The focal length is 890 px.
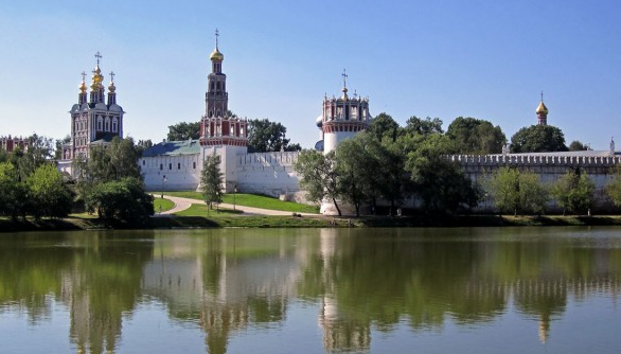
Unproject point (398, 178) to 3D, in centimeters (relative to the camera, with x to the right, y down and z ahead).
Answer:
(596, 11, 6022)

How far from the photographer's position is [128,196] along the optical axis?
52.4m

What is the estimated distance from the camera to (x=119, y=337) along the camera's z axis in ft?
46.0

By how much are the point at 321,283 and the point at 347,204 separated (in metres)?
42.7

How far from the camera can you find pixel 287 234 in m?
47.3

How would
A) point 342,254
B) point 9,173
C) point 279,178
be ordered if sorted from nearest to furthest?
point 342,254 < point 9,173 < point 279,178

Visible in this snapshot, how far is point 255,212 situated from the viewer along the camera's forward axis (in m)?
64.7

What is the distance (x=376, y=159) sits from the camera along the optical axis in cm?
5957

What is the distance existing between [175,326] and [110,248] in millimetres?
20413

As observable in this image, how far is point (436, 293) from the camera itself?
19142 mm

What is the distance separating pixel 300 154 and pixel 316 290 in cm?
4339

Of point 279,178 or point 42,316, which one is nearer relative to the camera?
point 42,316

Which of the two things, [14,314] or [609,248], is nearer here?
[14,314]

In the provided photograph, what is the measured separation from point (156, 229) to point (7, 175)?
9131mm

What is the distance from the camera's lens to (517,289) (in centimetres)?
1999

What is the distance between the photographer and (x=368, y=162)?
59.5 metres

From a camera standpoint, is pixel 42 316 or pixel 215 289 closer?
pixel 42 316

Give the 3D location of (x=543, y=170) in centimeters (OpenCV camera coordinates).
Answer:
(1740, -51, 6707)

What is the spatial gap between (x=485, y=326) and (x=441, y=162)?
45211 millimetres

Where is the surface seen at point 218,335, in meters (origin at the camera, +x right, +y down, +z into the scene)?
(-1.46, 2.53, 14.18)

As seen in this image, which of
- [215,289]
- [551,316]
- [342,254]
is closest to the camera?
[551,316]

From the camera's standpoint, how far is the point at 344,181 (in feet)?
196

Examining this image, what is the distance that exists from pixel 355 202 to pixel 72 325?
1829 inches
